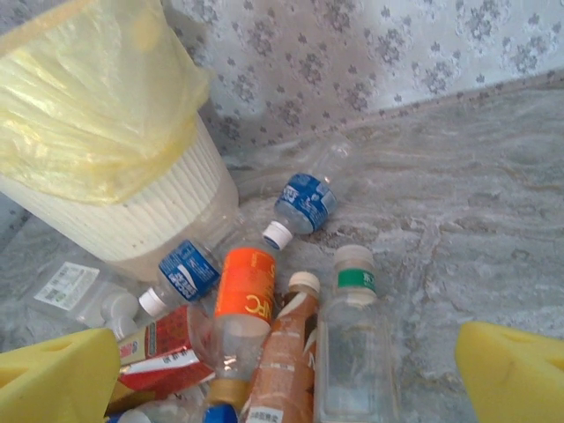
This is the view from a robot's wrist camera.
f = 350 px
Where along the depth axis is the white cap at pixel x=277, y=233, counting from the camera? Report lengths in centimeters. 39.7 centimeters
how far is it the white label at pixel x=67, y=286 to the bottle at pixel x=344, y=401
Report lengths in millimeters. 392 millimeters
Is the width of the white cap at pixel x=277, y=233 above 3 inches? Nope
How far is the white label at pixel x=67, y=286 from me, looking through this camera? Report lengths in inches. 17.8 inches
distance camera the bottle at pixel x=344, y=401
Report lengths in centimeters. 24.3 centimeters
